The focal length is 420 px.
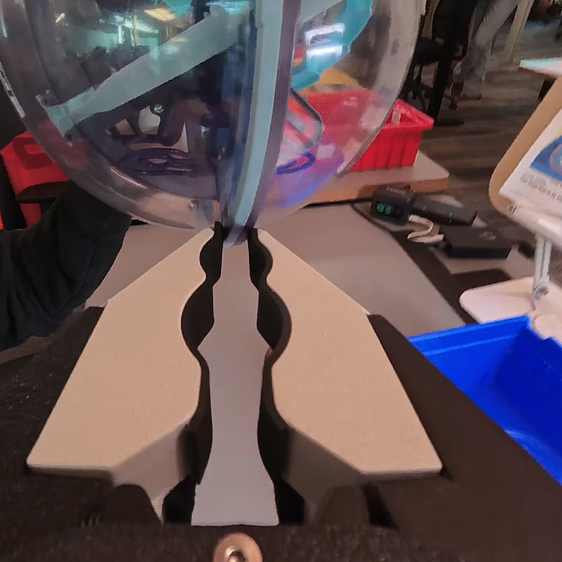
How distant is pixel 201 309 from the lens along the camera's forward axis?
0.099 m

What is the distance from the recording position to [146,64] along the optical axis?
104 millimetres

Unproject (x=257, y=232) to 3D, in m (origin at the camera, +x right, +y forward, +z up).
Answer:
(-0.008, 0.127, 0.015)

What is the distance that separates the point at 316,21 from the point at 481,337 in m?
0.463

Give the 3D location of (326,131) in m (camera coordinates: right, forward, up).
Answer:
(0.013, 0.128, 0.046)

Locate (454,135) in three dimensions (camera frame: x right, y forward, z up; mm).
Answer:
(1336, 3406, 1155)

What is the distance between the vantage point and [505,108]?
3965 millimetres

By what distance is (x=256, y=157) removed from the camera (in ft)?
0.365

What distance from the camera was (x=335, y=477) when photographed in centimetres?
6.8

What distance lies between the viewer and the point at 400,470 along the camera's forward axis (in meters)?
0.067

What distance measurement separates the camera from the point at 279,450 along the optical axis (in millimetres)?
76

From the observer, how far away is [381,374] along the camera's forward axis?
3.24 inches

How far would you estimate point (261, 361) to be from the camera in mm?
565
